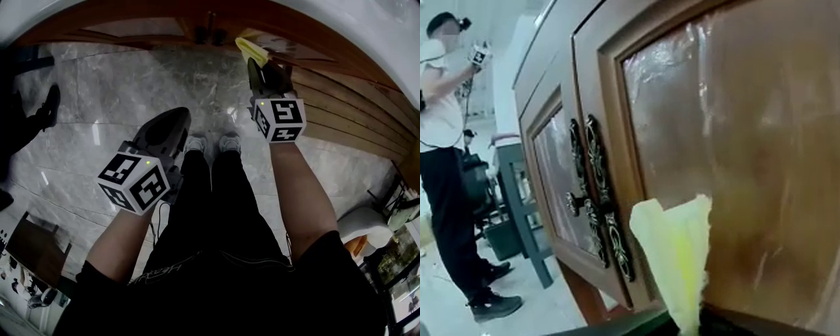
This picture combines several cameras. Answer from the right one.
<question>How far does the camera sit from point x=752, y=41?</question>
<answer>Approx. 66 millimeters.</answer>
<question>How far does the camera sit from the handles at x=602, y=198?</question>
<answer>Approx. 159 millimeters.</answer>
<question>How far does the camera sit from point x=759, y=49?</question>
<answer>Approx. 65 millimeters.</answer>
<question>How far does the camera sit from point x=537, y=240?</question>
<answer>Approx. 1015 millimeters.</answer>
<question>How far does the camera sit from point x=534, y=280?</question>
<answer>Approx. 1089 millimeters.</answer>
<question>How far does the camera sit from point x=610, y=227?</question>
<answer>Approx. 160 millimeters.</answer>
